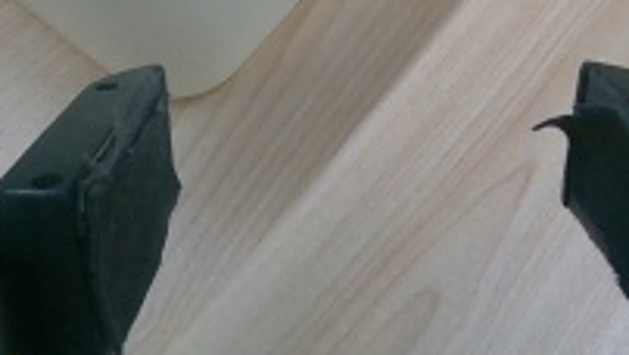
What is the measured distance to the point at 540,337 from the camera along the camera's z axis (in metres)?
0.190

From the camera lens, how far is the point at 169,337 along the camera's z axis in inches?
7.50

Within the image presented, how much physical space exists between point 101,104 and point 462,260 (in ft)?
0.429

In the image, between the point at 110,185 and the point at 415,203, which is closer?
the point at 110,185

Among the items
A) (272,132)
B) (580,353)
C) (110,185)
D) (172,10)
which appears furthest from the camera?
(272,132)

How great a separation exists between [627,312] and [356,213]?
8.1cm

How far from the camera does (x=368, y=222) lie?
200 millimetres

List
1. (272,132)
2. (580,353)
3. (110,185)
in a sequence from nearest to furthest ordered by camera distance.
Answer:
1. (110,185)
2. (580,353)
3. (272,132)

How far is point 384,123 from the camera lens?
0.687ft

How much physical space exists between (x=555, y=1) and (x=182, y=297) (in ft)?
0.503

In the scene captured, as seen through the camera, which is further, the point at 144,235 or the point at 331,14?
the point at 331,14

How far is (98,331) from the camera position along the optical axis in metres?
0.079

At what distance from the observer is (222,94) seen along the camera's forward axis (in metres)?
0.213

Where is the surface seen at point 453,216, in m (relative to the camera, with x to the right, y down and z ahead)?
(0.041, 0.011, 0.200)

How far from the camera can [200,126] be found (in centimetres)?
20.9

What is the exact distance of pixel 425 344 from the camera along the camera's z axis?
19.0 cm

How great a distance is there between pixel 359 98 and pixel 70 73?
0.093m

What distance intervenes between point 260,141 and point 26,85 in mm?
77

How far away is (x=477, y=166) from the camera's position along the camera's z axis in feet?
0.673

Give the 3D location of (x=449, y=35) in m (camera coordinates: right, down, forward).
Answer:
(0.045, -0.047, 0.219)

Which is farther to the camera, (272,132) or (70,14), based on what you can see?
(272,132)

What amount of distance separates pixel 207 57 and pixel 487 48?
9.2cm

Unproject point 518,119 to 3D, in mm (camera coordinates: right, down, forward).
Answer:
(64, -18, 209)
